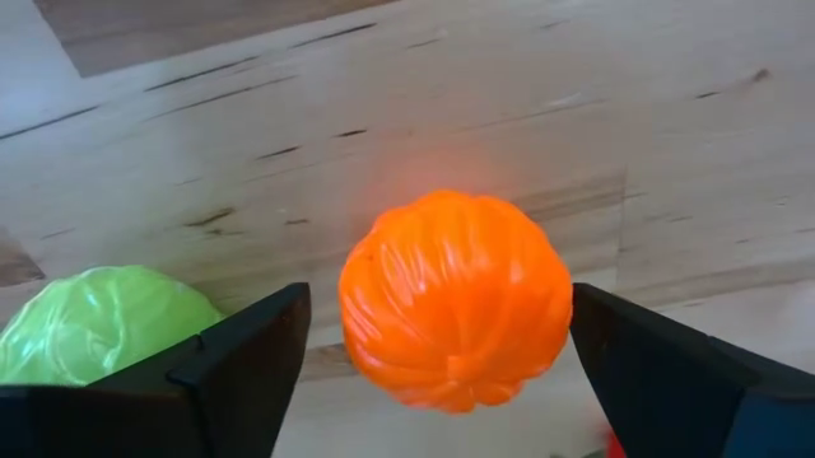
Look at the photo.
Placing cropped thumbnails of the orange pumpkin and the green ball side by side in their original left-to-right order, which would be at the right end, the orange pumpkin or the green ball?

the orange pumpkin

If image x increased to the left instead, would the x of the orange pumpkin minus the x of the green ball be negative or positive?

negative

